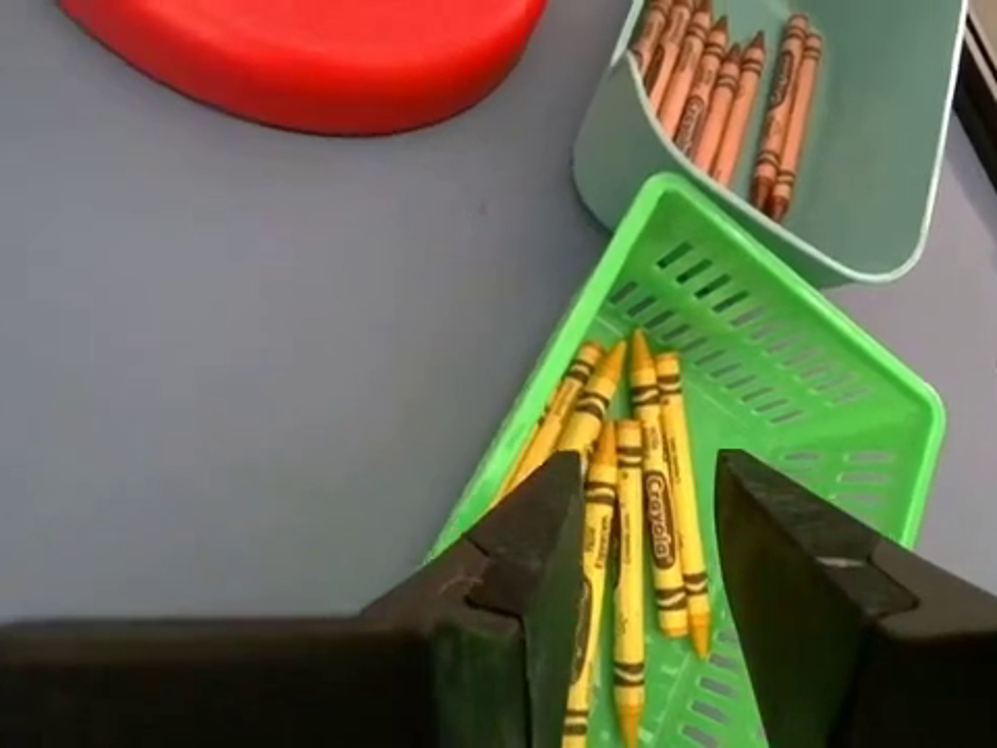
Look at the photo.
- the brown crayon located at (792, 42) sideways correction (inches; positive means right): 2.7
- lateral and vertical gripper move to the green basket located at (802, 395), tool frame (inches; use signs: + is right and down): (2.2, 1.0)
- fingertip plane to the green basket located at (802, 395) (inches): 3.9
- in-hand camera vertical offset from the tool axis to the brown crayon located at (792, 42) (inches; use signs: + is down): -3.3
